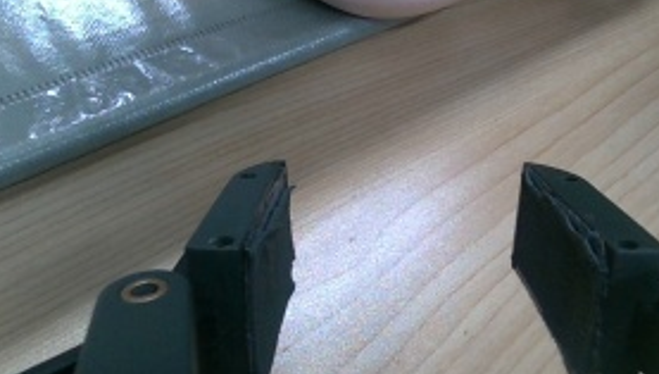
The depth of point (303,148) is 17.7 centimeters.
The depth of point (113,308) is 7.2 centimeters.
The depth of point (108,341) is 6.6 centimeters.
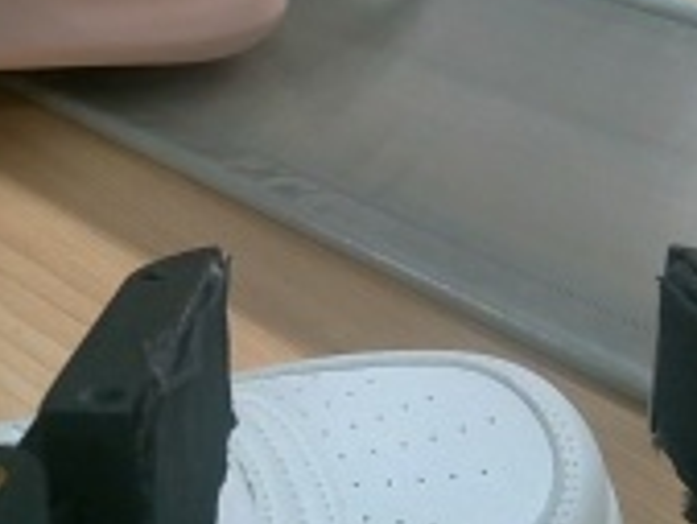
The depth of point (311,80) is 41.6 centimeters.
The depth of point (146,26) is 38.1 centimeters.
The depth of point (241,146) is 37.8 centimeters.
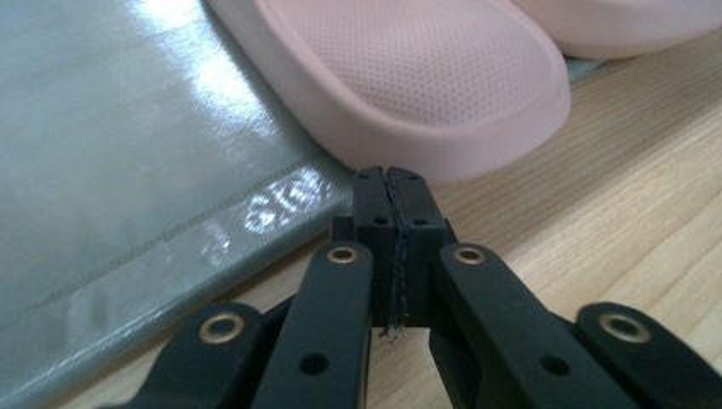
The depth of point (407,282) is 7.9 centimeters.
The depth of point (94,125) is 14.8 centimeters.
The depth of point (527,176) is 13.9 centimeters.
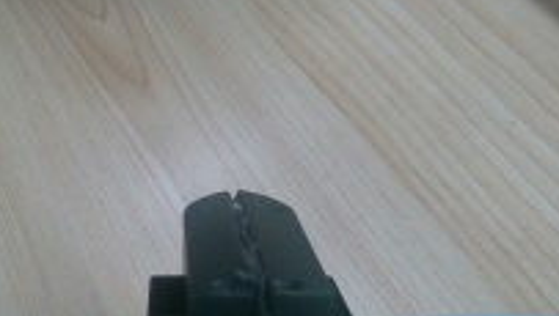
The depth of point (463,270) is 19.3 centimeters.
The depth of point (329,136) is 21.6 centimeters.
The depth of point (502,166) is 21.7 centimeters.
